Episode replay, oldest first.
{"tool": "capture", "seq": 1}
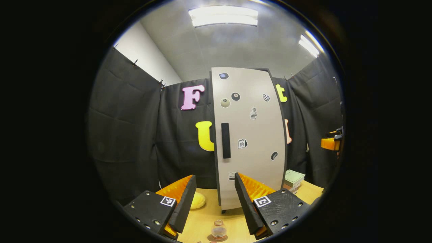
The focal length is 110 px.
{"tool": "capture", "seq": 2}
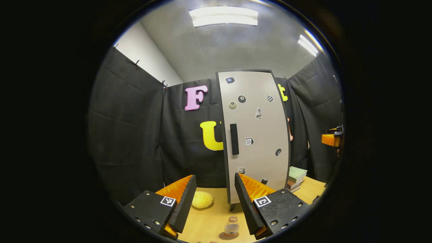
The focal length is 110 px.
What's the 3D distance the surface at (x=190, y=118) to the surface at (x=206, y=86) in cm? 49.0 centimeters
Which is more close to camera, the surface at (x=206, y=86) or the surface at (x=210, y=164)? the surface at (x=210, y=164)
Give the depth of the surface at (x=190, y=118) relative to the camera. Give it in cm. 112.4 centimeters
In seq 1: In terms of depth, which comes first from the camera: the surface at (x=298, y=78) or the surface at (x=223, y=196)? the surface at (x=223, y=196)
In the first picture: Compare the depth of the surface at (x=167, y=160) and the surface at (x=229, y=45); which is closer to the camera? the surface at (x=167, y=160)
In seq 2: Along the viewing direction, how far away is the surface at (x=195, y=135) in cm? 104.8 centimeters
